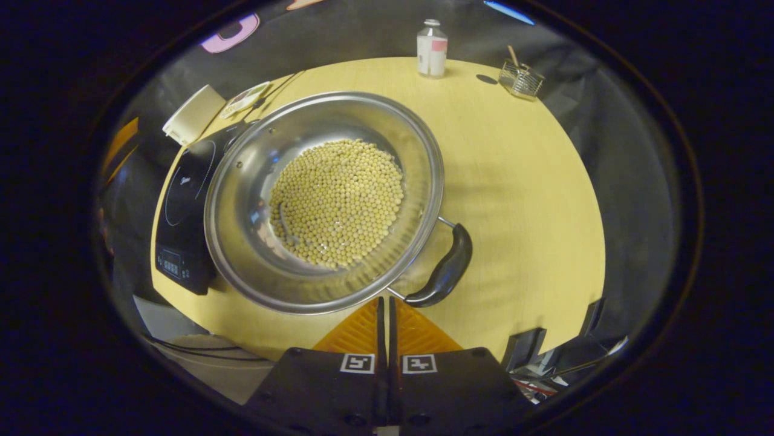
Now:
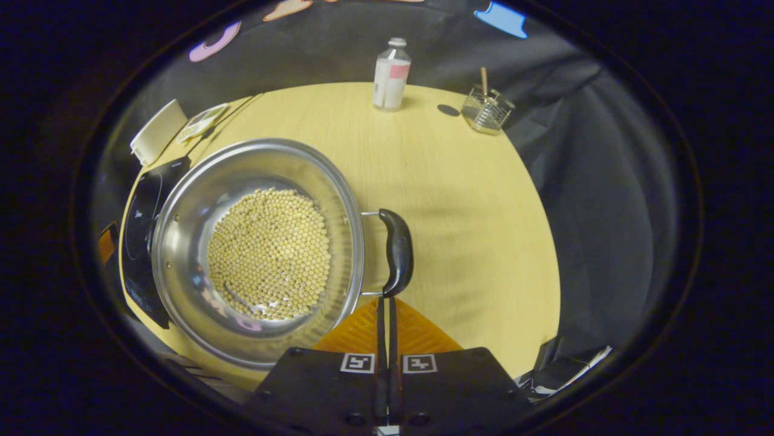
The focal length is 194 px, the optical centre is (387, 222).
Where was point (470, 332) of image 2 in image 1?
[528, 270]
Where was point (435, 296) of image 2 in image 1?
[497, 230]
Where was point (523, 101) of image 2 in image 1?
[551, 75]
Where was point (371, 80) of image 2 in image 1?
[413, 54]
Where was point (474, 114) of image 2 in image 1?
[510, 83]
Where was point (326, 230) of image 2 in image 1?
[397, 168]
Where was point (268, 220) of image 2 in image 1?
[339, 163]
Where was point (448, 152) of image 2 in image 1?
[494, 113]
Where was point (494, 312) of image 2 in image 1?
[547, 254]
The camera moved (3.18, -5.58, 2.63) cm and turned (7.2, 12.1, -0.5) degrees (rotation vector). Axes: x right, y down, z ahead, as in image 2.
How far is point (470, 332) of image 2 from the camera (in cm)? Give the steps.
Match in image 1: (528, 270)
Lens distortion: too large to triangulate
Estimated depth ≈ 18.6 cm
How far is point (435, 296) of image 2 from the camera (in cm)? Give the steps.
Match in image 1: (497, 230)
Lens distortion: too large to triangulate
Estimated depth ≈ 20.3 cm
